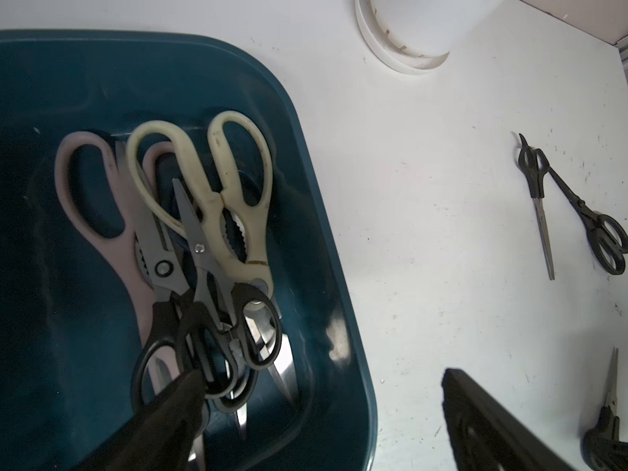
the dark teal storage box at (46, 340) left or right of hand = left
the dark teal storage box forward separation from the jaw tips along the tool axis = 40 mm
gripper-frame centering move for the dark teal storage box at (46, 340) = left 150 mm / down 26 mm
